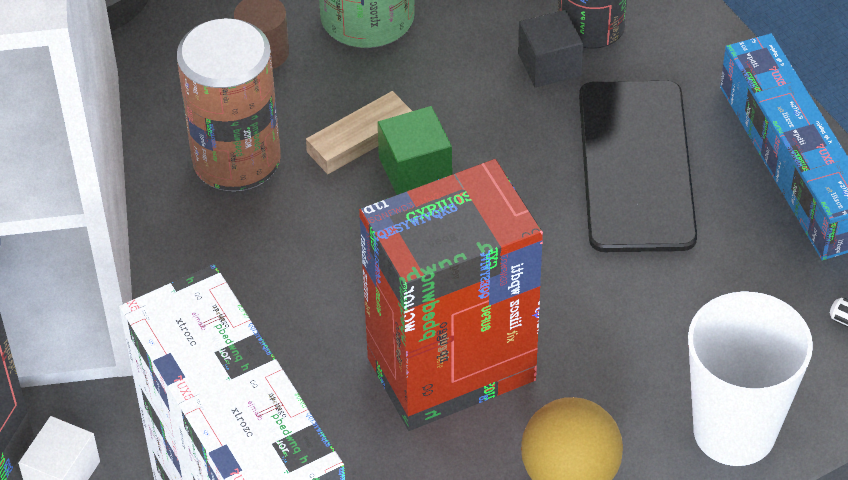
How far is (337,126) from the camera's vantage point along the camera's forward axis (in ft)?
5.471

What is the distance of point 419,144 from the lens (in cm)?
162.0

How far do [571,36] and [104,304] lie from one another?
1.417 ft

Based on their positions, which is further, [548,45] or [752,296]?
[548,45]

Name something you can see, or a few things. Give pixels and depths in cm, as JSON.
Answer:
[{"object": "block", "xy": [414, 149], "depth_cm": 161.7}]

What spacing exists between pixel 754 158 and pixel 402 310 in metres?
0.376

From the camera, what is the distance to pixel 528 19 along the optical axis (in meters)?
1.702

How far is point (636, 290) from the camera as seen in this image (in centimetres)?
158.9

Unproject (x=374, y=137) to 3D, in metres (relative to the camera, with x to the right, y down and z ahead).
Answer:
(-0.037, -0.076, 1.665)

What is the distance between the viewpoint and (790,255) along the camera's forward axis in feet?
5.269

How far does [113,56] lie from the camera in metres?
1.689

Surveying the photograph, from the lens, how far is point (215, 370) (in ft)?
4.224

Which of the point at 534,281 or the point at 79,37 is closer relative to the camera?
the point at 79,37

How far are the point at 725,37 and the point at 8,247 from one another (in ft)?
1.880

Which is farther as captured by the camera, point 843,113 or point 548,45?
point 843,113

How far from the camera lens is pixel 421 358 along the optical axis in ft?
4.780

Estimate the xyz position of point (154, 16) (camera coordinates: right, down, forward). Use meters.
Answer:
(-0.212, -0.176, 1.762)

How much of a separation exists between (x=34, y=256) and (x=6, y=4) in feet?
1.131
